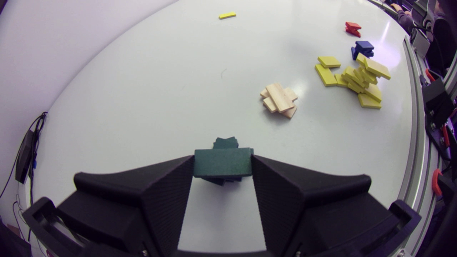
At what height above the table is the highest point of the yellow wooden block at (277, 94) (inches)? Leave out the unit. 0.7
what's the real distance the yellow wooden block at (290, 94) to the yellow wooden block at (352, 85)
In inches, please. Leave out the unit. 4.2
